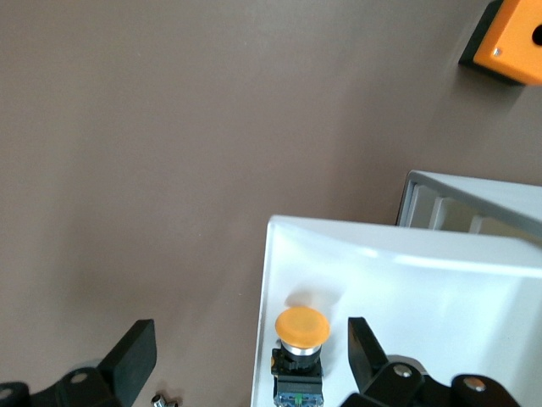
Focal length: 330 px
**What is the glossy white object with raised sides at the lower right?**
A white plastic bin

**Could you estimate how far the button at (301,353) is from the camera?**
22.0 cm.

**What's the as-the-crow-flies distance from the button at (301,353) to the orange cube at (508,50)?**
35.6 cm.

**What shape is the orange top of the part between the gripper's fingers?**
It is round, like a flat disc.

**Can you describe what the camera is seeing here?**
The camera looks down on a plain brownish-grey surface with a white bin at the lower right holding an orange-topped push button with a black body. Part of a grey-rimmed container and the corner of an orange box show at the right, while black gripper fingers reach in from the bottom edge.

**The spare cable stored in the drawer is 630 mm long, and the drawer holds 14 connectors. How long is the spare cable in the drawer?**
The spare cable is 630 mm long.

